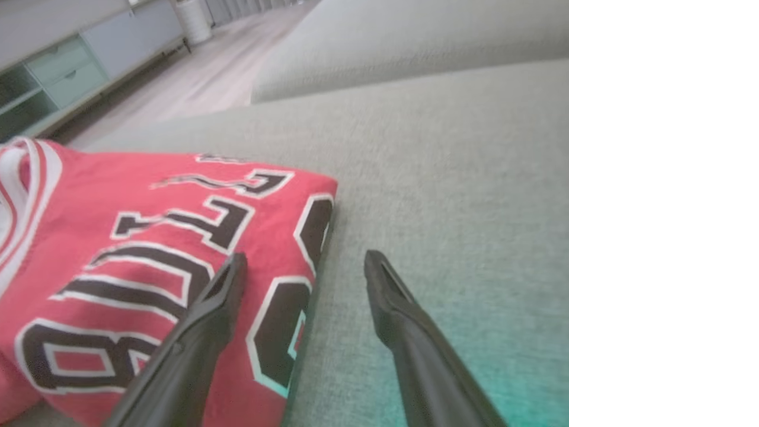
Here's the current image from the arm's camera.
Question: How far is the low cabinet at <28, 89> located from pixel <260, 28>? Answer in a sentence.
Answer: As the crow flies, the low cabinet at <28, 89> to pixel <260, 28> is 1.888 m.

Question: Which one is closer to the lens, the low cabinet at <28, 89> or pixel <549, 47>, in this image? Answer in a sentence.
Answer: Between the low cabinet at <28, 89> and pixel <549, 47>, the one that comes first in depth is pixel <549, 47>.

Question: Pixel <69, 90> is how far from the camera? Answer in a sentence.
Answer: The distance from the camera to pixel <69, 90> is 1.945 m.

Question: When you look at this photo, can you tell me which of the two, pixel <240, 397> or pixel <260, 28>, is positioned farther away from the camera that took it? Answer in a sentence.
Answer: As for pixel <240, 397> and pixel <260, 28>, the farther away is pixel <260, 28>.

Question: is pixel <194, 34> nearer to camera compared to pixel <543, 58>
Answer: no

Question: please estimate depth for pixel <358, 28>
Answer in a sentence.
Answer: The camera is separated from pixel <358, 28> by 0.480 m.

